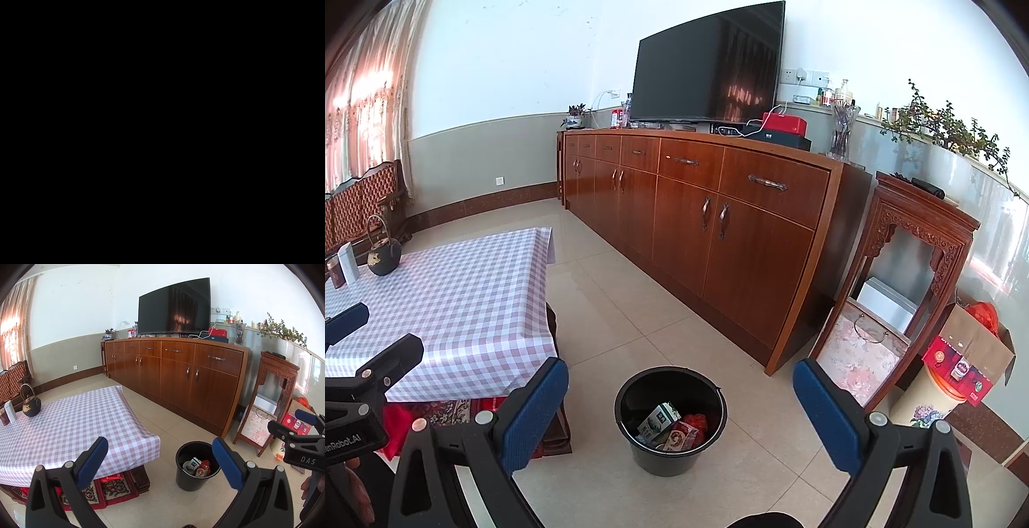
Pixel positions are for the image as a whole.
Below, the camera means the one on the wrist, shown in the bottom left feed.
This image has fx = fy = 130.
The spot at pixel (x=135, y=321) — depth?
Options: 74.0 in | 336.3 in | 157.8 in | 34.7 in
74.0 in

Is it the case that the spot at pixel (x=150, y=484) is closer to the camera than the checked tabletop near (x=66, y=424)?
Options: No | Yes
No

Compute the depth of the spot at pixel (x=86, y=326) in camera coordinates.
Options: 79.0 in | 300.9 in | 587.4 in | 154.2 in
79.0 in

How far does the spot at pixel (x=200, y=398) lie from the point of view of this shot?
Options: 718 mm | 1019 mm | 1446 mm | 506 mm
1019 mm

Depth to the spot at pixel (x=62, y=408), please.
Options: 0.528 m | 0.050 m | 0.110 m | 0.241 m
0.528 m

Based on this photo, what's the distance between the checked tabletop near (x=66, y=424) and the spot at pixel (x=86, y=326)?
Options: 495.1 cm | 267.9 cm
267.9 cm

